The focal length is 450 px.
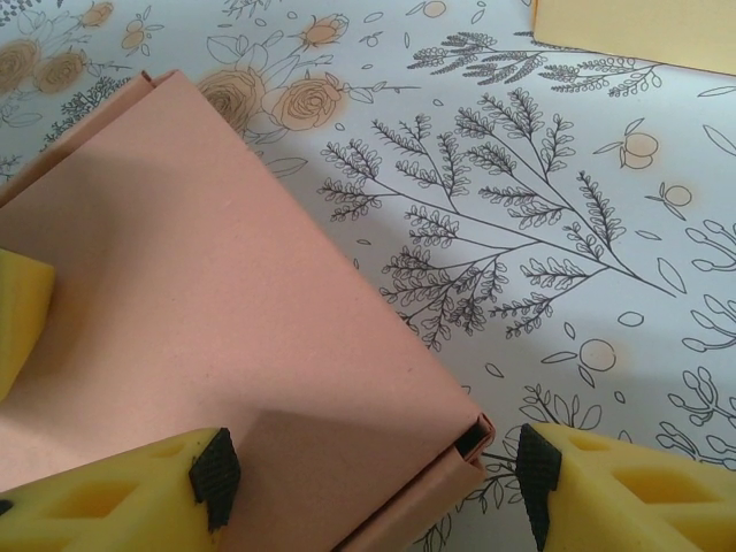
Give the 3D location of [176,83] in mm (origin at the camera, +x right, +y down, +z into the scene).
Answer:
(-62, -61, 141)

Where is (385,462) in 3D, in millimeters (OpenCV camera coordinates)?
(3, 37, 88)

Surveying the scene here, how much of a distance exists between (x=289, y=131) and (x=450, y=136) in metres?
0.063

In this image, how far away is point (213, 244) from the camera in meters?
0.114

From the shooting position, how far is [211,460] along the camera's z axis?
81 mm

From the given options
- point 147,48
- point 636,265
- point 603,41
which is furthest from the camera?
point 147,48

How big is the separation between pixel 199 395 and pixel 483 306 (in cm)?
8.1

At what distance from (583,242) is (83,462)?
142mm

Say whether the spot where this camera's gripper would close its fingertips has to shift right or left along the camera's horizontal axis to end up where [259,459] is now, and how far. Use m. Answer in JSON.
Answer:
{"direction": "left", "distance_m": 0.025}

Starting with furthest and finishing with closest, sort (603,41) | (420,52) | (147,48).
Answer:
(147,48), (420,52), (603,41)

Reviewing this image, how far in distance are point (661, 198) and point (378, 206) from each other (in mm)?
87

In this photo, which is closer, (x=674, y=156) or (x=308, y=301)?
(x=308, y=301)

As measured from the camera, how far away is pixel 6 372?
0.094 meters

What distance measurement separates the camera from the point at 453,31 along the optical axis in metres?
0.175

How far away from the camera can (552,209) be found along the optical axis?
139 millimetres

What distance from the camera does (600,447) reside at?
0.077 m

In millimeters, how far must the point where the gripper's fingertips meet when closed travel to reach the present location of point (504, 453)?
44

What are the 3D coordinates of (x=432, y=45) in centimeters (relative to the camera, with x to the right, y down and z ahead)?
(2.4, -9.0, 17.5)

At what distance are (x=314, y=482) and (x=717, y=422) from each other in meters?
0.099

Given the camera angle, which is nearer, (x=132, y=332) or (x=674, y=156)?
(x=132, y=332)

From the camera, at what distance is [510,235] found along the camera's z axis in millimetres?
140

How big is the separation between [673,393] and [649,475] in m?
0.054

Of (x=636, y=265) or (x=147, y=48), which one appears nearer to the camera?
(x=636, y=265)

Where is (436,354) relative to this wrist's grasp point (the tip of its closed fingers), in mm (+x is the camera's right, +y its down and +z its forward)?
(18, -12, 39)

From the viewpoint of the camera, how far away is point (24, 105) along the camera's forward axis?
22.5 centimetres

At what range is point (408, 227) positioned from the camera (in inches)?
5.87

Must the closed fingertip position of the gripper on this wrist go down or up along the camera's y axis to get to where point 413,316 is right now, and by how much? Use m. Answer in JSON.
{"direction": "up", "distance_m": 0.023}
